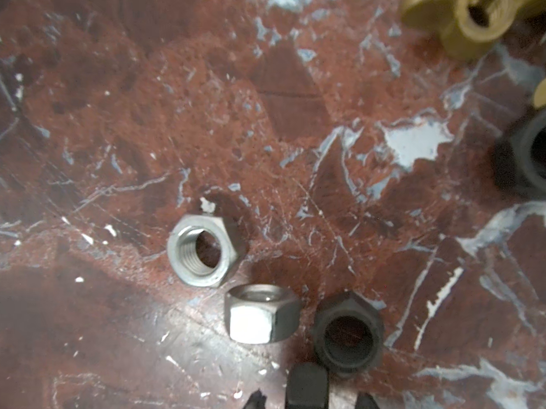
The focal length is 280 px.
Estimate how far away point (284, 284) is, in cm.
10.8
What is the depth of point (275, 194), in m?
0.104
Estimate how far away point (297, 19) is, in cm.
9.5
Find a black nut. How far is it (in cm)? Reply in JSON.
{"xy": [306, 404], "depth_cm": 8.8}
